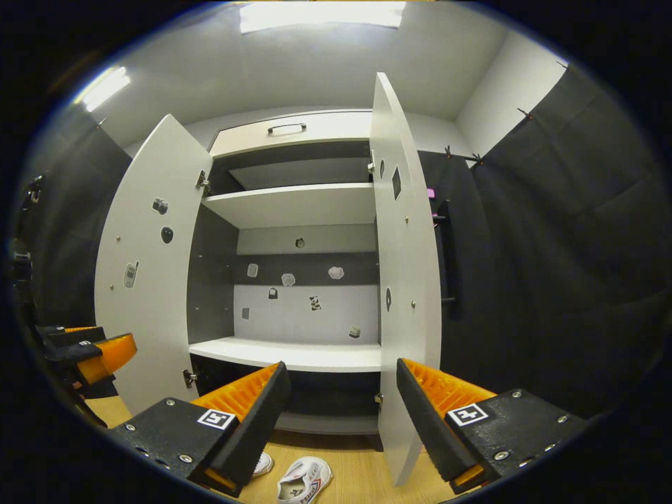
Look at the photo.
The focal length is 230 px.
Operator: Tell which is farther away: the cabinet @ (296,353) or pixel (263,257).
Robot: Pixel (263,257).
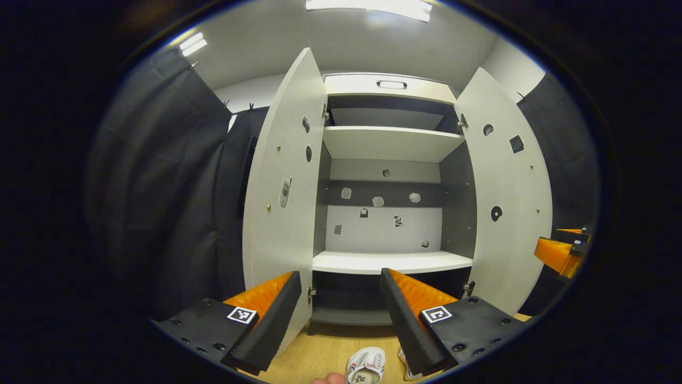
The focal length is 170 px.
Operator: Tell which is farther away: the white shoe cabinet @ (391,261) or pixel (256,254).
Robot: The white shoe cabinet @ (391,261).
